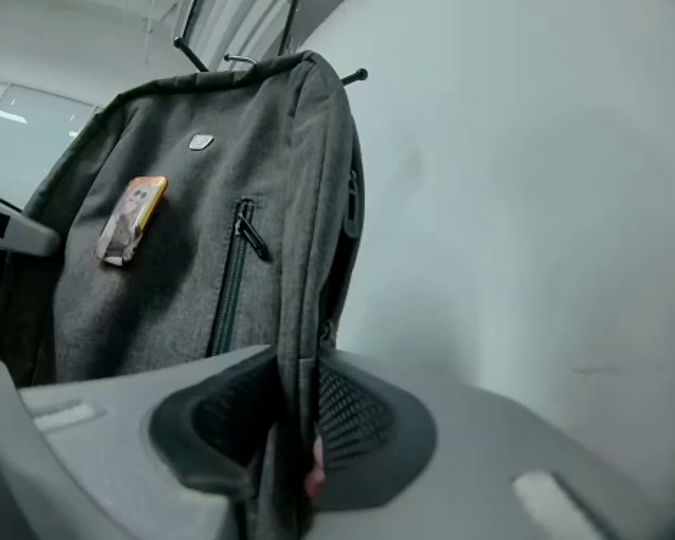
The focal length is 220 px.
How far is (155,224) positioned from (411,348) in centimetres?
34.8

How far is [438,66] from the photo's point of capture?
0.332m

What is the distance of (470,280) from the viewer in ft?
0.924

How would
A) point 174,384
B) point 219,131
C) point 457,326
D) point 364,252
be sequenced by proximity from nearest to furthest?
point 174,384 < point 219,131 < point 457,326 < point 364,252

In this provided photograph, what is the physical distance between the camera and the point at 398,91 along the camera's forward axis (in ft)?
1.333

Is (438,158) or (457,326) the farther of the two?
(438,158)

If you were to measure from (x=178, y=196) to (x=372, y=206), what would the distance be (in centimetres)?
36.0

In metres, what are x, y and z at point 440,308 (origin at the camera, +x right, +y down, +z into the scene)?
(0.146, 0.056, 0.305)

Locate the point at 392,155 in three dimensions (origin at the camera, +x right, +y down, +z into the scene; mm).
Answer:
(119, -227, 403)

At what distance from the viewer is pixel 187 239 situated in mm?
124

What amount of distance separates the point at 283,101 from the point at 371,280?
12.44 inches

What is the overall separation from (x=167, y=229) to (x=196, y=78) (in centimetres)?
17.6

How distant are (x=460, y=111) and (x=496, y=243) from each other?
0.794 ft

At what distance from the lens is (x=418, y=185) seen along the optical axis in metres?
0.356

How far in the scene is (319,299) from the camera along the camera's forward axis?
101 millimetres

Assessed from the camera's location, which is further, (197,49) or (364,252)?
(197,49)

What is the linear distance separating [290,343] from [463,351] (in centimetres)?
26.7

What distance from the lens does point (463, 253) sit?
0.963 feet

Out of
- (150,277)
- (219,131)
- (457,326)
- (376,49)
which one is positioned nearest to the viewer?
(150,277)

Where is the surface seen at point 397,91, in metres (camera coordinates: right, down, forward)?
(0.158, -0.410, 0.409)

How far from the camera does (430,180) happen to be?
0.342 metres

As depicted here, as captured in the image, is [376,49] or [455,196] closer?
[455,196]

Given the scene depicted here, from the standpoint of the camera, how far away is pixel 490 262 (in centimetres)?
26.6
